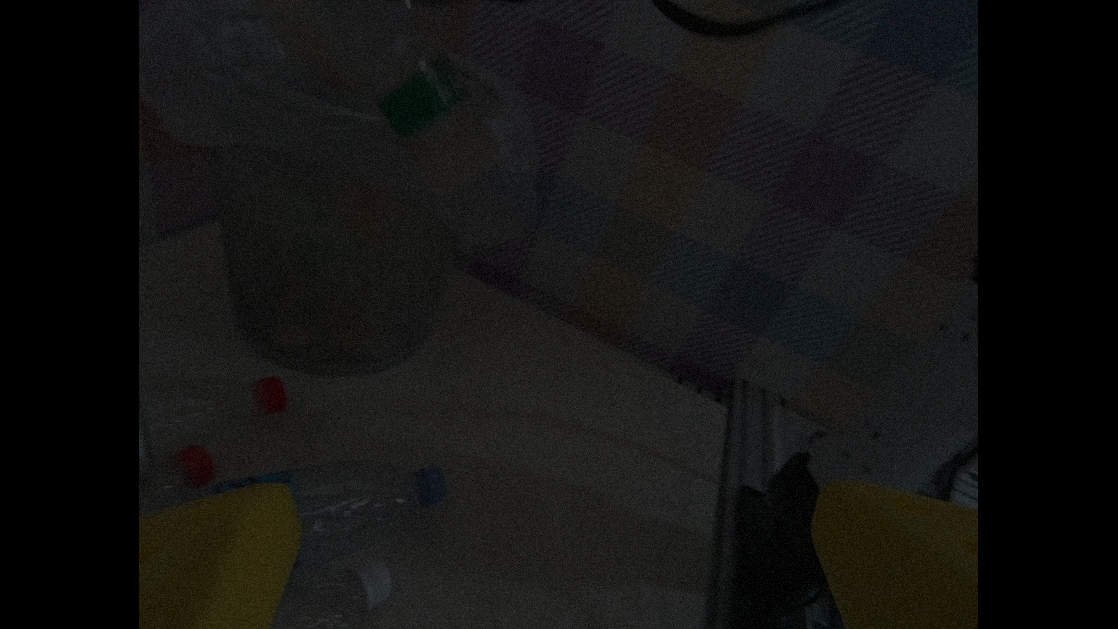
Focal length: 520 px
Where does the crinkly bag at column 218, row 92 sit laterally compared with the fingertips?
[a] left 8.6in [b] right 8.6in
a
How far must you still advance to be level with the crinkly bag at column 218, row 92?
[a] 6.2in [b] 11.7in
b
